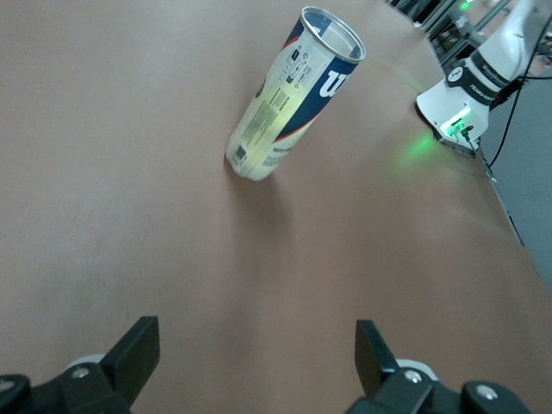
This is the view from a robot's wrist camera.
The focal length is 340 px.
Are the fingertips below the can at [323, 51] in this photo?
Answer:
Yes
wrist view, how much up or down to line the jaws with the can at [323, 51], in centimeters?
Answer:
Up: 19.6 cm
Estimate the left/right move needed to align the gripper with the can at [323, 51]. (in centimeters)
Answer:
Right: 5.1 cm
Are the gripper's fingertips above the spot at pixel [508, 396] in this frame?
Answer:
Yes
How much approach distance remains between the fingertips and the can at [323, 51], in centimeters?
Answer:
16.0 cm
